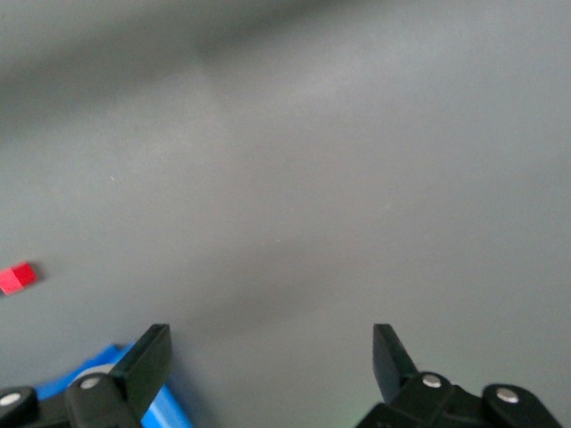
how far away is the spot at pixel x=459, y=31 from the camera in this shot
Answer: 50.7 centimeters or so.
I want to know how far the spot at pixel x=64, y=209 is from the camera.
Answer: The spot at pixel x=64, y=209 sits about 58.8 centimeters away.
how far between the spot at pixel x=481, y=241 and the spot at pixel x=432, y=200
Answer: Roughly 11.4 centimeters in a straight line.
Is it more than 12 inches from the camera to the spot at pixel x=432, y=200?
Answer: Yes.
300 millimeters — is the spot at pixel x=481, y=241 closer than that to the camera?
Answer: No.
